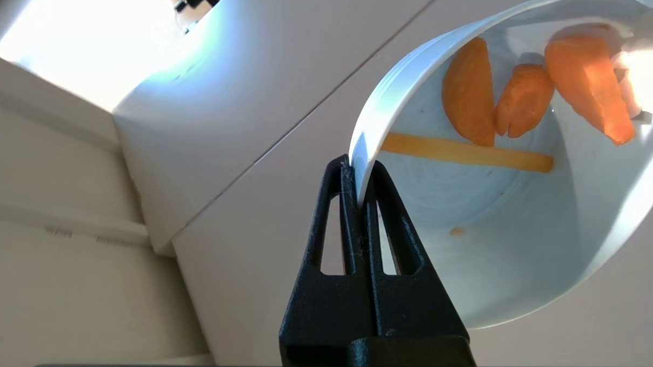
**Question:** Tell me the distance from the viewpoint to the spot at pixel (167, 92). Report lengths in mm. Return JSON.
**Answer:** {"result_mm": 618}

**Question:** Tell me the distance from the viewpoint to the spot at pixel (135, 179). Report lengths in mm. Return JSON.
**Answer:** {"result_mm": 575}

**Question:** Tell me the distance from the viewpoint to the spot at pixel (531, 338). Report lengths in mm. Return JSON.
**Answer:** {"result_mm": 280}

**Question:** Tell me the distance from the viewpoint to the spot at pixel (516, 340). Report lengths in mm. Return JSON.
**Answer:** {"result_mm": 283}

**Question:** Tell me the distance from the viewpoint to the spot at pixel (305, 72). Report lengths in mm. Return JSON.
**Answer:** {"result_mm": 491}

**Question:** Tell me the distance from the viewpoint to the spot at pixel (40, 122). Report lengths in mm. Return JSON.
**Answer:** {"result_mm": 523}

